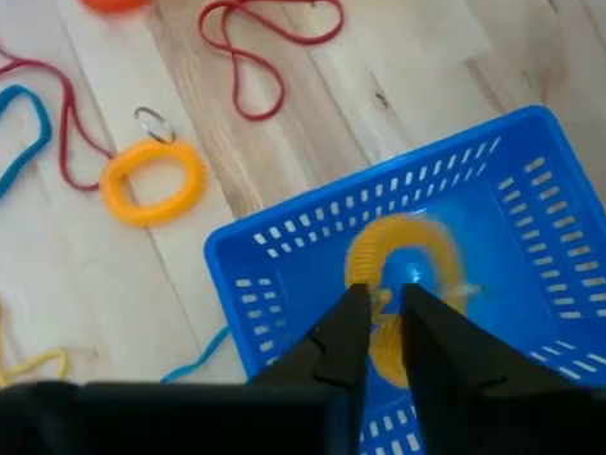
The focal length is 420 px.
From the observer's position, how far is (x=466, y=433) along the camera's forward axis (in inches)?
2.36

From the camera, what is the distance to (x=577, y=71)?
223 millimetres

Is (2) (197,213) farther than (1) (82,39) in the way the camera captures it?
No

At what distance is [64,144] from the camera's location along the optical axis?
9.72 inches

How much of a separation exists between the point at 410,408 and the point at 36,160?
0.241 metres

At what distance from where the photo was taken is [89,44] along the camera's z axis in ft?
0.847

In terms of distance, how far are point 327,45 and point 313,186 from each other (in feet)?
0.280

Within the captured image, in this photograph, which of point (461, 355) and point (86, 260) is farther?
point (86, 260)

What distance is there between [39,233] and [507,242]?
0.251 metres

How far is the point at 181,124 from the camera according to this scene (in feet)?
0.797

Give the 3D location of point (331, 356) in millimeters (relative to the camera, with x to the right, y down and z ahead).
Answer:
(5, 20, 65)

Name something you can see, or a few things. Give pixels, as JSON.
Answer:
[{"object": "slotted blue bin", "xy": [447, 264]}]

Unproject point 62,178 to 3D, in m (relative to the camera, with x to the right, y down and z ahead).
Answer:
(-0.132, -0.027, 0.244)

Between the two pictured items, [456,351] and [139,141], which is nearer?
[456,351]

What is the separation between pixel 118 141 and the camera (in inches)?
9.65

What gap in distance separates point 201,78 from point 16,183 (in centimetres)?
11.8

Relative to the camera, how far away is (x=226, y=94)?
243mm

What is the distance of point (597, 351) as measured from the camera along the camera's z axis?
0.540 feet
